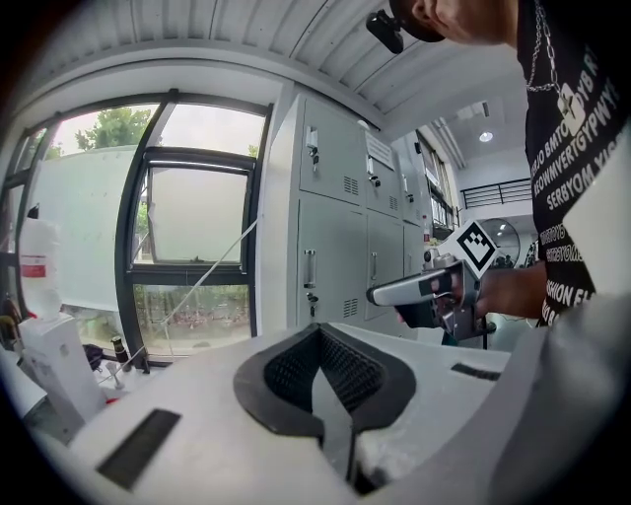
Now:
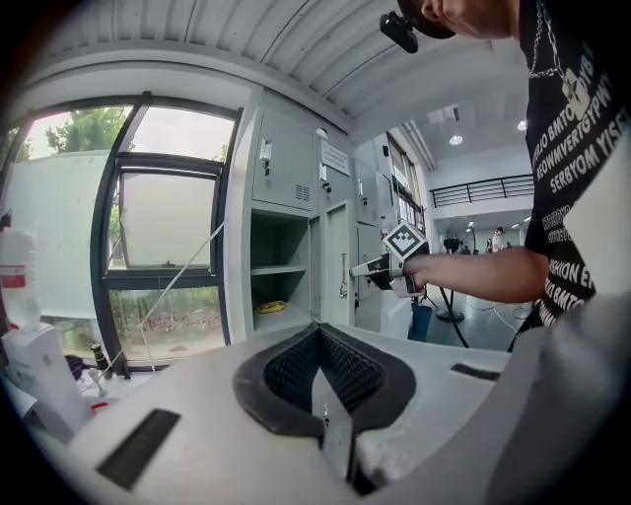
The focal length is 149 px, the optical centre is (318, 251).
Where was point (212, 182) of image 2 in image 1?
[244, 178]
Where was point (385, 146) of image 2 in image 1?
[416, 143]
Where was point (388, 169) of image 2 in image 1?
[421, 166]
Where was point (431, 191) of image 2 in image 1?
[462, 191]
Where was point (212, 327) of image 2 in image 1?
[237, 324]
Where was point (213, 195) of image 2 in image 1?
[245, 191]
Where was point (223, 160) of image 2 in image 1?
[255, 155]
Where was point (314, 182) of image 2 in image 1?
[361, 175]
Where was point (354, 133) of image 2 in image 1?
[387, 129]
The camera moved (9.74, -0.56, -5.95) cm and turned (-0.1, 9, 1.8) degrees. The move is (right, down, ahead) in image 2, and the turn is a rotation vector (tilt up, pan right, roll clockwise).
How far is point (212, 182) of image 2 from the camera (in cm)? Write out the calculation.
In image 1: (244, 178)
Lens distortion: too large to triangulate
Depth by eye ≈ 101.1 cm
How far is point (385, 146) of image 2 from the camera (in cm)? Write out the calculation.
In image 1: (416, 143)
Lens distortion: too large to triangulate
Depth by eye ≈ 228.1 cm
